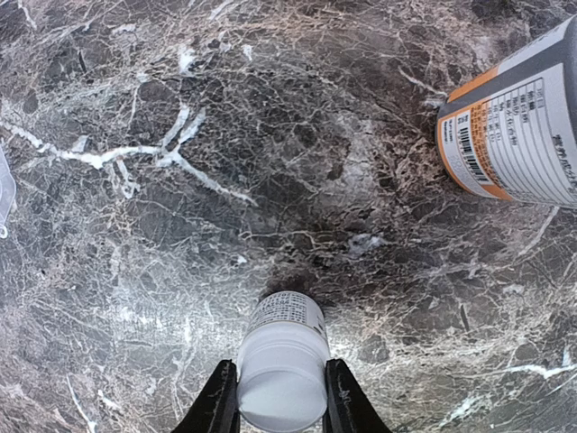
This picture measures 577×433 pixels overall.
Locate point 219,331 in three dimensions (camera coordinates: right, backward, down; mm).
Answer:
(-30, -145, 57)

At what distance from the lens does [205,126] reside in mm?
133

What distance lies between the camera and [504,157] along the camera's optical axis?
0.07 metres

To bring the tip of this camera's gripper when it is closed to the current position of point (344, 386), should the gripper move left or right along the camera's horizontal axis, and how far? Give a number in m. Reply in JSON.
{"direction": "right", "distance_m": 0.017}

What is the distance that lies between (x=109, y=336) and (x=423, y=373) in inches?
6.96

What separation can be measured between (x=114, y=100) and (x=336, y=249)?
0.439 feet

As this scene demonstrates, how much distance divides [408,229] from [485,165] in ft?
0.16

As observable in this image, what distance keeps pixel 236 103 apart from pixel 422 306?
0.13 meters

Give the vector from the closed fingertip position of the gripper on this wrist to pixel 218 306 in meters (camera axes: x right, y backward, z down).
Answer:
(-0.030, -0.049, -0.009)

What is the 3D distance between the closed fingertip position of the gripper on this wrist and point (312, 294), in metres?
0.05

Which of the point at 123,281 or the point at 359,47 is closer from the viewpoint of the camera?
the point at 359,47

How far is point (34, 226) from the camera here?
152 mm

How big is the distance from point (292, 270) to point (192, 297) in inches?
2.02

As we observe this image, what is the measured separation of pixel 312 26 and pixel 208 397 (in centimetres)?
14.8

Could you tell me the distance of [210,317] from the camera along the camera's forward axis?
144 mm

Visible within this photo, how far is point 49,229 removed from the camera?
151 millimetres

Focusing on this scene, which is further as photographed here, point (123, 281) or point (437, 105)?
point (123, 281)

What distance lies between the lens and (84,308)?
0.15 m

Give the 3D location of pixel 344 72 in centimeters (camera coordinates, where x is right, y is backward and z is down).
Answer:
(2.9, -12.4, -6.4)

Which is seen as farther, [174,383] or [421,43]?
[174,383]

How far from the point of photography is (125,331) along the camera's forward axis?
0.498ft

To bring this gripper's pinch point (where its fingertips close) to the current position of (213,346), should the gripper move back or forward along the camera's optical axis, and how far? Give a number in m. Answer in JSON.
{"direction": "forward", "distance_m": 0.053}

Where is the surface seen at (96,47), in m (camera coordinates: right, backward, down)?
(-0.103, -0.134, -0.095)

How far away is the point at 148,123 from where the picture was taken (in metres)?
0.14

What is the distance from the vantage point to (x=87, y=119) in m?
0.14
